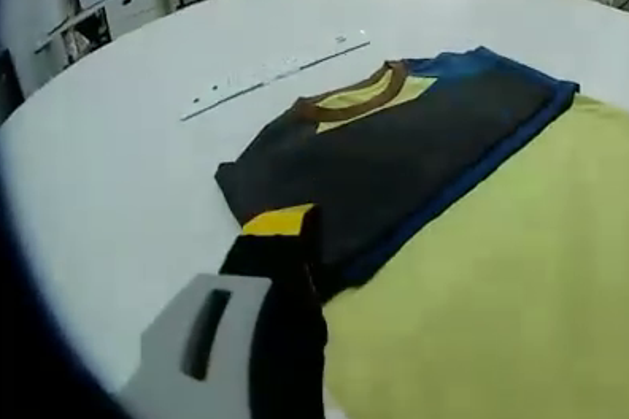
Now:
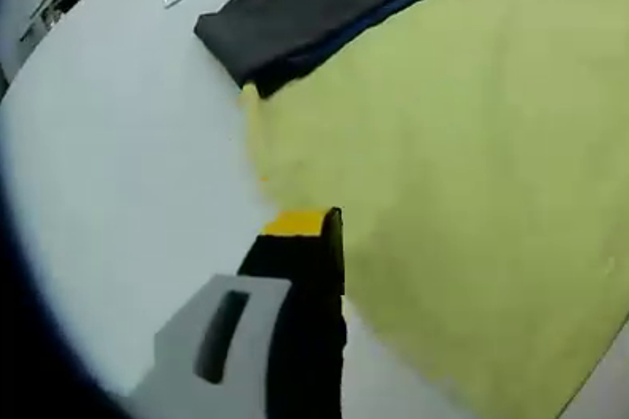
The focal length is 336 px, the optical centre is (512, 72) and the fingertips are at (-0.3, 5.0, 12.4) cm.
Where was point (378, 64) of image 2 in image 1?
[446, 280]
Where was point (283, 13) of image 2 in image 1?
[319, 184]
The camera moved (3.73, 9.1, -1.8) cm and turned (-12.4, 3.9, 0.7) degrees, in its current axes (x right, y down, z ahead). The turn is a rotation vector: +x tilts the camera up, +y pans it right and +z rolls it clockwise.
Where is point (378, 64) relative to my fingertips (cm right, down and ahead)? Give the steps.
In image 1: (446, 280)
Lens distortion: too large to triangulate
Estimated depth ≈ 20.8 cm
Right of the camera ≈ -8.8 cm
Down from the camera ≈ -0.5 cm
Offset = (right, down, depth) - fingertips = (-8.8, -0.5, 20.8) - (-0.3, 5.0, 12.4) = (-8.5, -5.5, 8.4) cm
Would the fingertips close on that exact spot? no
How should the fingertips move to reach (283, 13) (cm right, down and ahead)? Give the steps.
In image 1: (319, 184)
Lens distortion: too large to triangulate
Estimated depth ≈ 24.1 cm
Right of the camera ≈ -20.0 cm
Down from the camera ≈ -5.1 cm
Offset = (right, down, depth) - fingertips = (-20.0, -5.1, 24.1) - (-0.3, 5.0, 12.4) = (-19.7, -10.1, 11.7) cm
Would the fingertips close on that exact spot? no
